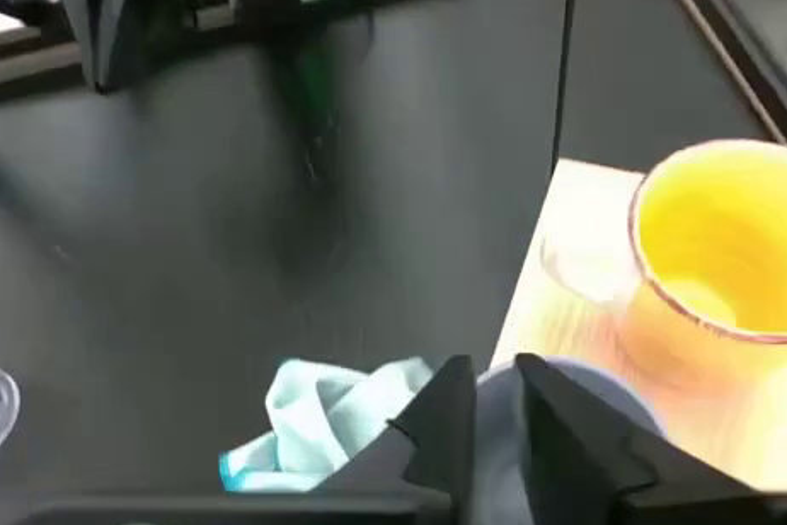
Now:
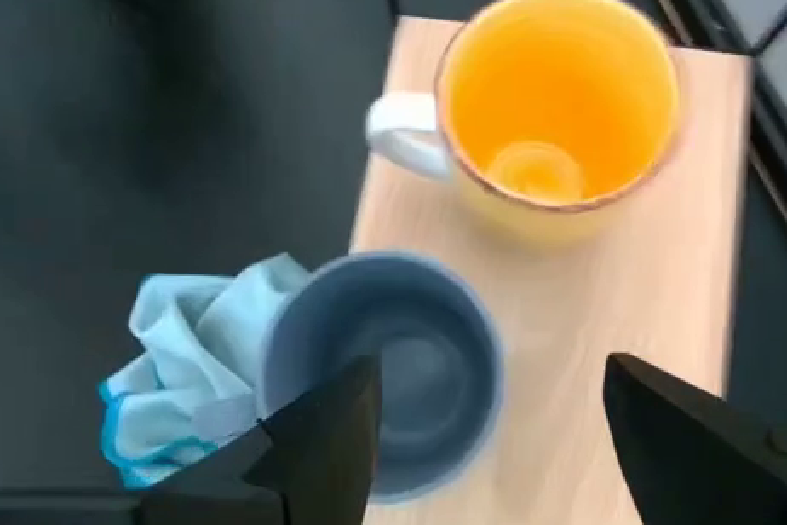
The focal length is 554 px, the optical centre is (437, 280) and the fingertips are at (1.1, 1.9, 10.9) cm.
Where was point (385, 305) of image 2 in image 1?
[522, 424]
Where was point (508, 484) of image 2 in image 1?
out of view
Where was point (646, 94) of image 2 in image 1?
out of view
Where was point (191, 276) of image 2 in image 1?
[328, 366]
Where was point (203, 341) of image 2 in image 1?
[333, 427]
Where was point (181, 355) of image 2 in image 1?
[309, 437]
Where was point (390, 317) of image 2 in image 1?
[519, 440]
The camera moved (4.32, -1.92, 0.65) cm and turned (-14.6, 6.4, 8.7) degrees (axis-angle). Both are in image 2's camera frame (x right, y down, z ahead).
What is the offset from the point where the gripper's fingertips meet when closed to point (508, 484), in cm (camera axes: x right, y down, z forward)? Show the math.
In image 1: out of view, so can't triangulate
Estimated depth ≈ 26.7 cm
Right of the camera = (x - centre x) · depth / focal length = (508 - 437) · 26.7 / 554 = 3.4 cm
Down from the camera = (y - centre y) · depth / focal length = (484 - 280) · 26.7 / 554 = 9.8 cm
Offset = (right, down, depth) - fingertips = (3.4, 9.8, 26.7) - (1.1, 1.9, 10.9) = (2.3, 7.9, 15.8) cm
Between the fingers? no
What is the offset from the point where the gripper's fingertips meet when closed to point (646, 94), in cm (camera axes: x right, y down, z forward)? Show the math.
In image 1: out of view, so can't triangulate
Estimated depth ≈ 20.4 cm
Right of the camera = (x - centre x) · depth / focal length = (646 - 437) · 20.4 / 554 = 7.7 cm
Down from the camera = (y - centre y) · depth / focal length = (94 - 280) · 20.4 / 554 = -6.8 cm
Offset = (right, down, depth) - fingertips = (7.7, -6.8, 20.4) - (1.1, 1.9, 10.9) = (6.6, -8.7, 9.5) cm
Between the fingers? no
